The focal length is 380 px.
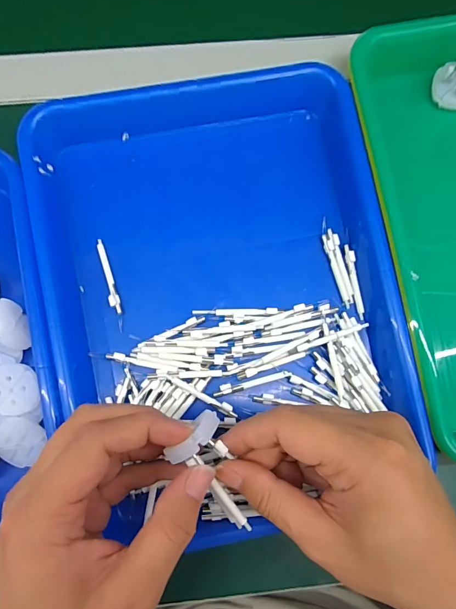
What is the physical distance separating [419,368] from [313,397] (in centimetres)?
7.7

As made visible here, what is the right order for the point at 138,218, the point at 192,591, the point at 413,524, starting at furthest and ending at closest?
the point at 138,218 > the point at 192,591 > the point at 413,524

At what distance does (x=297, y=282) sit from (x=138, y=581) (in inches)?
9.06

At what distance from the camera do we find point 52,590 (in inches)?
5.56

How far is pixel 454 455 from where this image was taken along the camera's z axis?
0.25 m

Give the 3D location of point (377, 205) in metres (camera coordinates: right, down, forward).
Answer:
(0.110, -0.068, 0.297)

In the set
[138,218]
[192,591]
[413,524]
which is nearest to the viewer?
[413,524]

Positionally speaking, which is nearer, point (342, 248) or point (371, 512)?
point (371, 512)

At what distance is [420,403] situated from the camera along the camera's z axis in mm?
262

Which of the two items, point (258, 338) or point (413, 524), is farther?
point (258, 338)

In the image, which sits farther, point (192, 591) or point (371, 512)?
point (192, 591)

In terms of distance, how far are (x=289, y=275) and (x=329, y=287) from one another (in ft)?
0.11

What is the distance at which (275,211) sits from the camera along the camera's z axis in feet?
1.07

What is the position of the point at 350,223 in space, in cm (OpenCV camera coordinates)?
(9.5, -5.9, 31.1)

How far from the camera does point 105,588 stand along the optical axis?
0.15m

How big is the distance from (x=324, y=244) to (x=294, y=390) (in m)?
0.12

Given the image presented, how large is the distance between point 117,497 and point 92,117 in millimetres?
281

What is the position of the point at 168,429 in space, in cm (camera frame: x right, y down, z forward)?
(-3.1, 6.6, 18.9)

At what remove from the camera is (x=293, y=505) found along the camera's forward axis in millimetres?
183

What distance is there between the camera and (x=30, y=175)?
294 millimetres

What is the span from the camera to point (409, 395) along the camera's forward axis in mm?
264

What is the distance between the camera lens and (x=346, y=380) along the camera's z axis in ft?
0.92

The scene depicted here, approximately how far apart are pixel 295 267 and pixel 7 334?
216 millimetres
